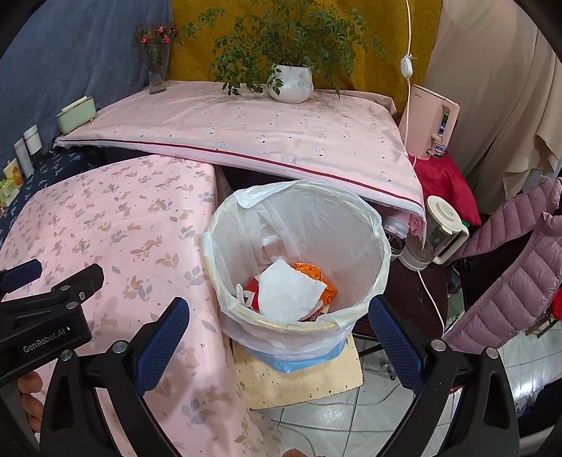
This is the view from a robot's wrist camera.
Please tell me whether pixel column 319, row 79 or the potted plant located at column 291, row 82 is farther from the camera. Answer in a sentence.
=> Between pixel column 319, row 79 and the potted plant located at column 291, row 82, the more distant from the lens is pixel column 319, row 79.
At what distance from the camera does the pink appliance appear, in cm? Answer in a sentence.
=> Seen from the camera, the pink appliance lies at a depth of 53.3 cm.
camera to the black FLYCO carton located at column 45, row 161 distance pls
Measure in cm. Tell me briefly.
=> I can't see the black FLYCO carton here.
Give an estimate of the distance between the pink cloth located at column 242, row 129 and pixel column 200, row 180. Measure in cm. Answer in a sentence.
=> A string stretched from the pink cloth located at column 242, row 129 to pixel column 200, row 180 would measure 18.7 cm.
Where in the image do you see a white bin, and how far from the camera (in cm)?
=> column 354, row 247, 36.2 cm
